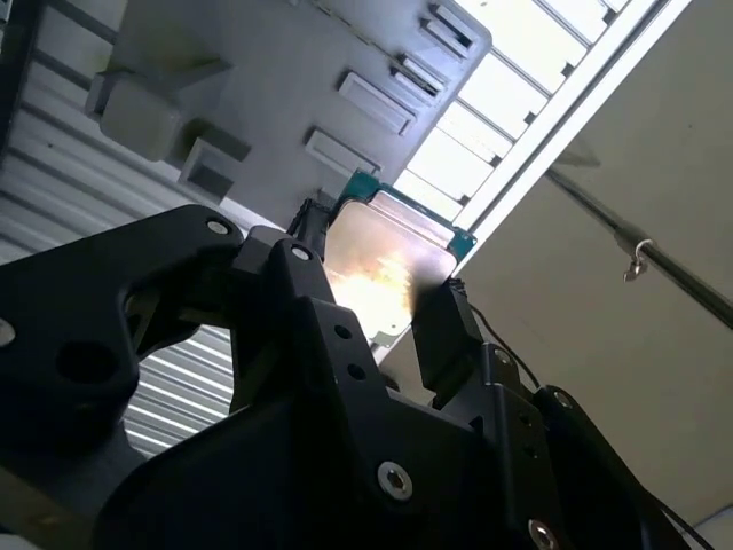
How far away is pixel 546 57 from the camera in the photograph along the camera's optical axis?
1.065 ft

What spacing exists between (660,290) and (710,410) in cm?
65.3

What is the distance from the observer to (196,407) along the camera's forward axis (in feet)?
1.608

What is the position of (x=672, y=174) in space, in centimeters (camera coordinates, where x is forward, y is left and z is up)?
(122.3, -83.9, 27.2)

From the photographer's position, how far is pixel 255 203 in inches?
14.49

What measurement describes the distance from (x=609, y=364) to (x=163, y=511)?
173.9 cm

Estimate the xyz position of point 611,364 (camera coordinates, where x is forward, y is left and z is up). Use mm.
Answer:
(1538, -840, -310)

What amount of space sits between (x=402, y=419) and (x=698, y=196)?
59.74 inches

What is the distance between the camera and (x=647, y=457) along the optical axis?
71.23 inches

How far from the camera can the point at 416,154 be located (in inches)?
14.04

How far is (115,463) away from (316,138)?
300 millimetres

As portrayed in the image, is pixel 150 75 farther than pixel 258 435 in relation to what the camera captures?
Yes

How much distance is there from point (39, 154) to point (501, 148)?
1.180 ft

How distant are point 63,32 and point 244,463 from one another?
0.362 meters

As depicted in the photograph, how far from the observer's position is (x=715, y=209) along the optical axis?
1271mm

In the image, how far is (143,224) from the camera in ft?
0.303

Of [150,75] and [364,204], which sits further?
[150,75]

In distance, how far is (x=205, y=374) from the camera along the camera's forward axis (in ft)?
1.531

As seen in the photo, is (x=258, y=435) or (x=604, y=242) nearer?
(x=258, y=435)

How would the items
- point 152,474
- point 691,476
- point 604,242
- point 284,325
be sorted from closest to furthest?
point 152,474
point 284,325
point 604,242
point 691,476

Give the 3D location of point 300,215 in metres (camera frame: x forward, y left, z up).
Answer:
(0.141, 0.020, 0.018)

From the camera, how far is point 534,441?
86 millimetres

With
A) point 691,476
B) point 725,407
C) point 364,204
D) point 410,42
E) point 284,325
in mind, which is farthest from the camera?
point 691,476
